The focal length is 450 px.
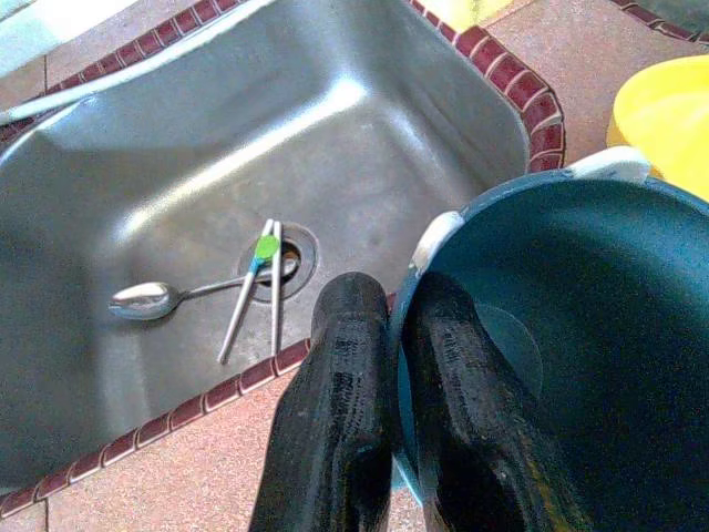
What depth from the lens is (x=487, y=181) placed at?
342 mm

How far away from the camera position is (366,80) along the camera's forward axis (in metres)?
0.442

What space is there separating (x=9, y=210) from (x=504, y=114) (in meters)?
0.404

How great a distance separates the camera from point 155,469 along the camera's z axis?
0.203 metres

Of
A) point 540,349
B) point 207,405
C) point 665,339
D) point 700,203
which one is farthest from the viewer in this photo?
point 207,405

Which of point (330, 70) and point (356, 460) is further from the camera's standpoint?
point (330, 70)

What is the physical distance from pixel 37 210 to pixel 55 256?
44 mm

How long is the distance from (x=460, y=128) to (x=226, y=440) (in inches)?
10.52

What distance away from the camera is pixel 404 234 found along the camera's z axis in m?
0.399

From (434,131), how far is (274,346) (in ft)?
0.783

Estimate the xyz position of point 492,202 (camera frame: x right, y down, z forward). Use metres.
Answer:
(0.023, -0.010, 0.074)

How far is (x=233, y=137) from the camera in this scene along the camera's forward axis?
0.462 meters

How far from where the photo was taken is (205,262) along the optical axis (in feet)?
1.484

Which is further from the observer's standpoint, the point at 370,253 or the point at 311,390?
the point at 370,253

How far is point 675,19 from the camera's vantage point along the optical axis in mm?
230

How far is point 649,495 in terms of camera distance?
87 mm

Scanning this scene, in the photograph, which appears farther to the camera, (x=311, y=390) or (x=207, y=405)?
(x=207, y=405)

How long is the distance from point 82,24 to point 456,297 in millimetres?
485

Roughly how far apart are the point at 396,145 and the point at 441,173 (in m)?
0.062

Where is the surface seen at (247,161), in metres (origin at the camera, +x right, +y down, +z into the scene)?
(-0.117, -0.109, 0.477)

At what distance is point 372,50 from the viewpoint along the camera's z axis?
410 millimetres

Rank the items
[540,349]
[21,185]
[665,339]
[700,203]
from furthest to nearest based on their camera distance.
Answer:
[21,185] → [540,349] → [665,339] → [700,203]

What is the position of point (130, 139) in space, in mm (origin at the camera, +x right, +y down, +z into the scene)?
(-214, -117, 419)
